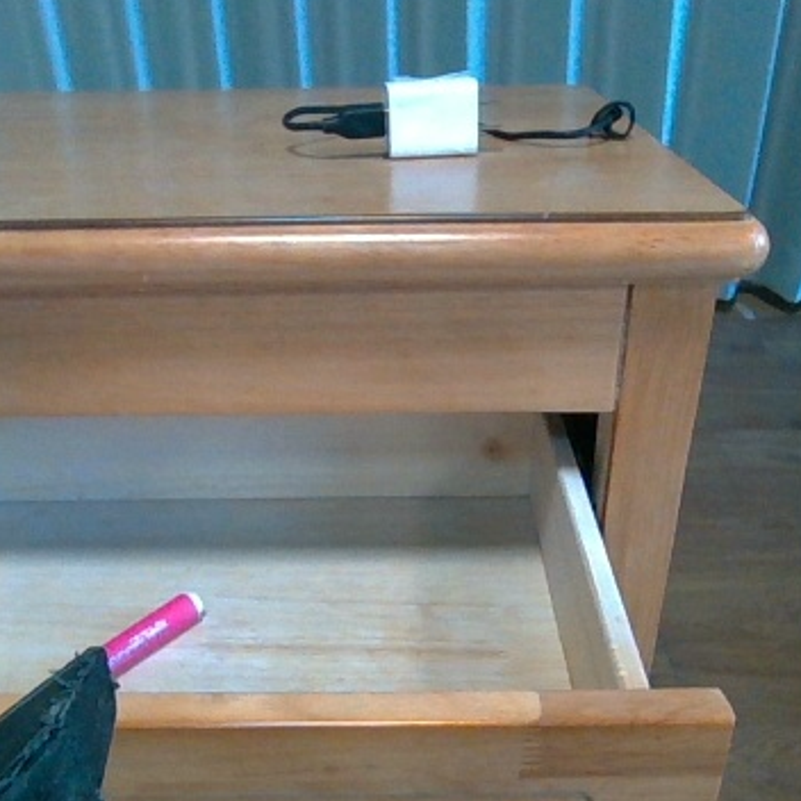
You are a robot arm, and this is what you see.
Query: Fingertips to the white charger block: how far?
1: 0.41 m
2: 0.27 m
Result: 1
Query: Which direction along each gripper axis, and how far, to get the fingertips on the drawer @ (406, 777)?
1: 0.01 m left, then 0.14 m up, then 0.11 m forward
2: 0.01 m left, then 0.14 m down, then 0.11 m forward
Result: 2
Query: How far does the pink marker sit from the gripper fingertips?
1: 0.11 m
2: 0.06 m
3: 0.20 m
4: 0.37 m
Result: 4
